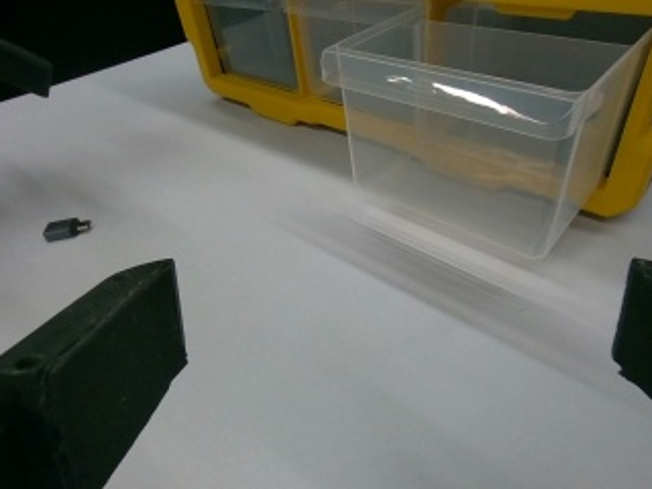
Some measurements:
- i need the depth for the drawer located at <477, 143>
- Roughly 184 mm.
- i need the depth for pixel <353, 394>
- Roughly 181 mm.
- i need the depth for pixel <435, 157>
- Roughly 204 mm.
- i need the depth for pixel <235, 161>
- Roughly 350 mm.
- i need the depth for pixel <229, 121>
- Roughly 415 mm.
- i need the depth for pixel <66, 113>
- Roughly 481 mm.
